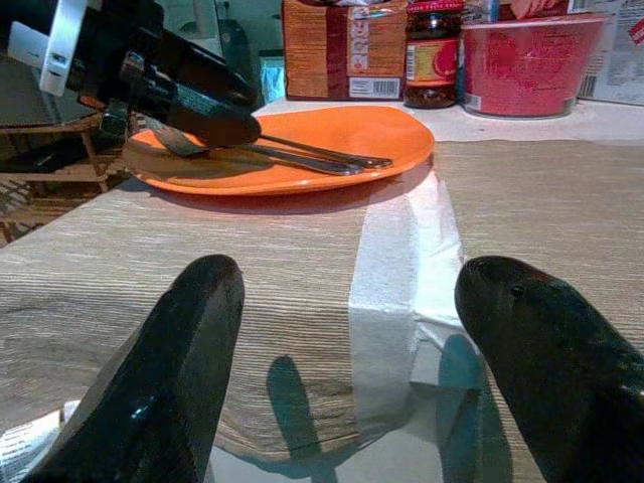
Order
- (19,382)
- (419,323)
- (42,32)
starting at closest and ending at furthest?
(419,323), (42,32), (19,382)

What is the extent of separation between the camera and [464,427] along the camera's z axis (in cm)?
16.6

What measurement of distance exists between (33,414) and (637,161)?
39.7cm

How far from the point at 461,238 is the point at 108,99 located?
0.18m

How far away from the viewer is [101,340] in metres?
0.18

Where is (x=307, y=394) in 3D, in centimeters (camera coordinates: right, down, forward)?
(-0.6, 6.4, 16.6)

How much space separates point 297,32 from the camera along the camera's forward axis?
20.47 inches

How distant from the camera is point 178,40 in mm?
239

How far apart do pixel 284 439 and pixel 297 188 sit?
4.64 inches

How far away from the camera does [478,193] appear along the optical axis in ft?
0.77

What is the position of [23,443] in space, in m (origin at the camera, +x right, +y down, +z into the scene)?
(-0.164, 0.112, 0.222)

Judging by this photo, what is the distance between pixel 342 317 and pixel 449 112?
0.37 m

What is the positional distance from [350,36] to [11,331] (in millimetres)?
465

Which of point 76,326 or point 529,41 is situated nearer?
point 76,326

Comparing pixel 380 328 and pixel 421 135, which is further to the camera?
pixel 421 135

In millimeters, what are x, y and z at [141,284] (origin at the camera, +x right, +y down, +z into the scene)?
(-75, 19, 168)

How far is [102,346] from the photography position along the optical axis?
0.18m

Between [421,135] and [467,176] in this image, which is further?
[421,135]

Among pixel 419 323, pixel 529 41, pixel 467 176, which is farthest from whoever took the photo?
pixel 529 41

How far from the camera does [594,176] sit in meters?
0.25

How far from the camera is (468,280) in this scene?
99 mm

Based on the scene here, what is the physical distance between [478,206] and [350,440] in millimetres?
135

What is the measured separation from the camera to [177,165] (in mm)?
283
